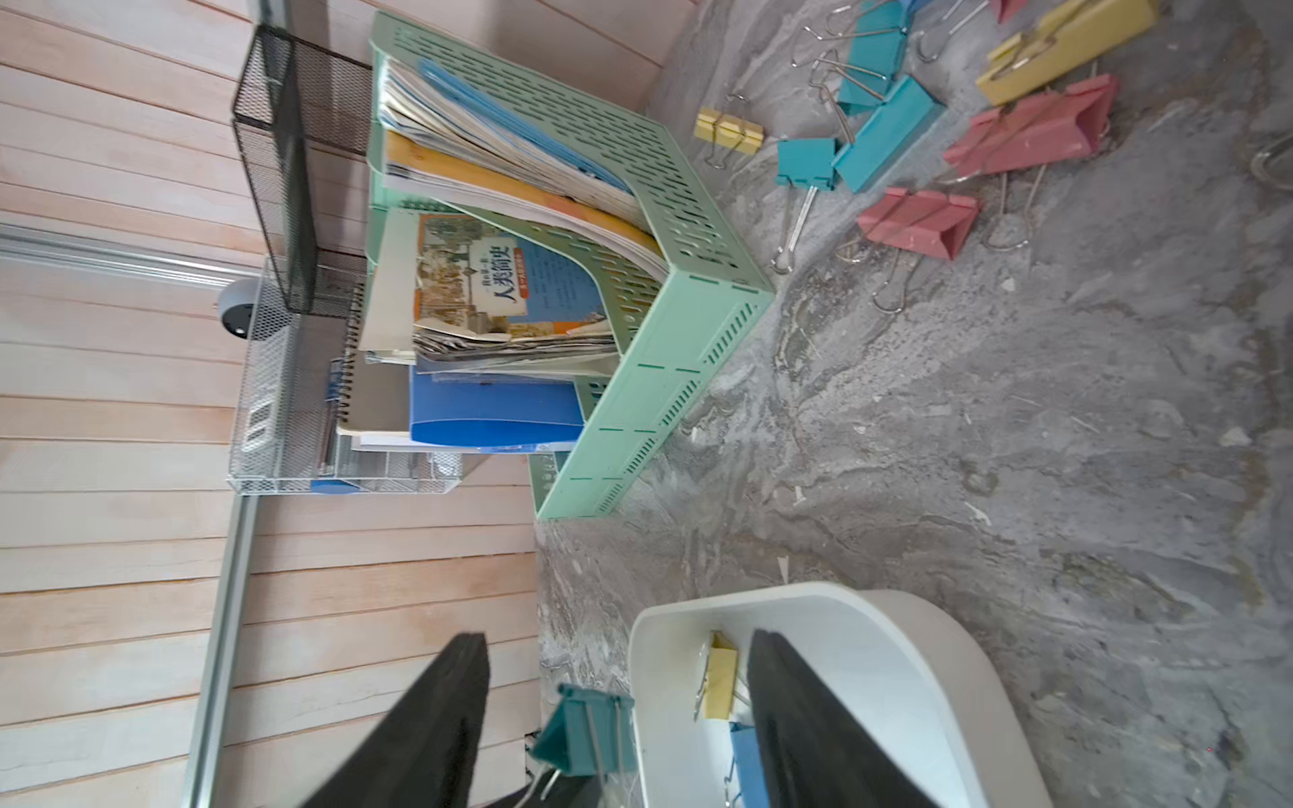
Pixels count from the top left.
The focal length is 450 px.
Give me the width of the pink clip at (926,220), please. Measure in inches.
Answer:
My estimate is 1.2in.
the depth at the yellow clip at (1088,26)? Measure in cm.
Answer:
I'd say 18.0cm.
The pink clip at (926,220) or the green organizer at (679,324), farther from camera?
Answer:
That's the green organizer.
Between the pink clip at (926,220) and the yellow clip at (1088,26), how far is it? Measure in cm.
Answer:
~7.9cm
